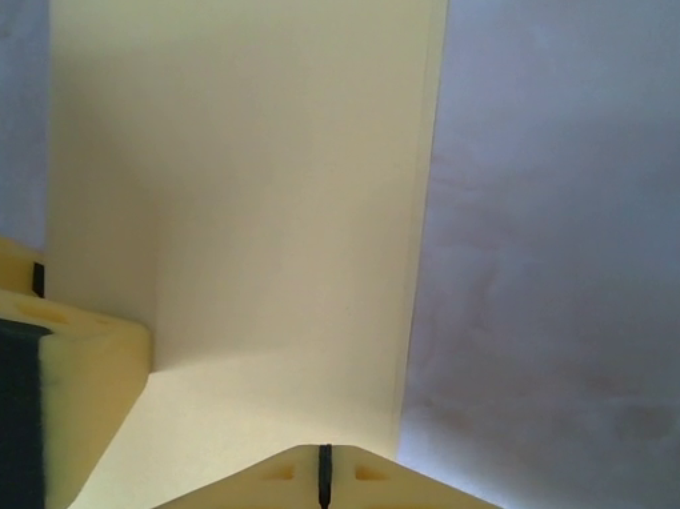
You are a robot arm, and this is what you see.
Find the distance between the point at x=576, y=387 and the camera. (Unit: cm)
about 9.5 cm
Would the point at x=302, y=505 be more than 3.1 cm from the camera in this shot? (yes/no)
yes
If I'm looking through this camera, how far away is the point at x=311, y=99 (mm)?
about 115 mm
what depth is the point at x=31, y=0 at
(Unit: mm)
about 151 mm
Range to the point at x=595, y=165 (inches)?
about 3.6 in
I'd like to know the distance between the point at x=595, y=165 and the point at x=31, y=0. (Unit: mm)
about 158 mm
